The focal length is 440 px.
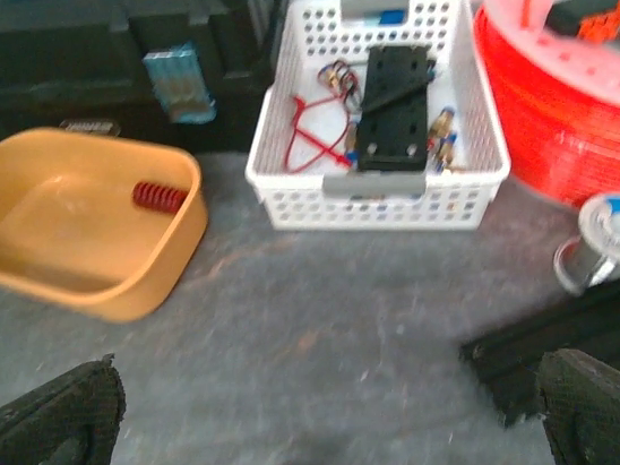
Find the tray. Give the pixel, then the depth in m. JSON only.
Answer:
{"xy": [79, 252], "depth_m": 0.432}

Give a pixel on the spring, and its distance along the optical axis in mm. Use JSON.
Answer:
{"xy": [157, 196], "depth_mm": 430}

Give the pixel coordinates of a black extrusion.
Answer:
(578, 342)

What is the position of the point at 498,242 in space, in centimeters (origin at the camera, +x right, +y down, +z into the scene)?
(16.7, 0.9, 38.7)

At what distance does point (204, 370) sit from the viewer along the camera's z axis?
349 mm

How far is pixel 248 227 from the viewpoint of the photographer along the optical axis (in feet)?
1.400

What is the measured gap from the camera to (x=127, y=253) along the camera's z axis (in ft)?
1.395

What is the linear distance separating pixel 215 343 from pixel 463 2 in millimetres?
433

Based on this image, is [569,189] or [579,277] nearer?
[579,277]

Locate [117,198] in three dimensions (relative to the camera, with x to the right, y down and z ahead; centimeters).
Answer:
(-20.6, -3.6, 46.8)

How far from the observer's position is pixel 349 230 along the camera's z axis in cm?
41.3

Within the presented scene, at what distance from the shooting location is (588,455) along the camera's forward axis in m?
0.079

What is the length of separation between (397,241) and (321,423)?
0.169 m

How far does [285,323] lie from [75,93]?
28.7 centimetres

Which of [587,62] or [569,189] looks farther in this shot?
[569,189]

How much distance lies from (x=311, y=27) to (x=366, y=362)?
398 mm

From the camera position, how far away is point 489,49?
392 millimetres

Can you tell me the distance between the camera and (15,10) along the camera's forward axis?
36.3cm

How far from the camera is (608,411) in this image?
0.071m

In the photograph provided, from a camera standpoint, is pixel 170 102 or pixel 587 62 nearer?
pixel 587 62
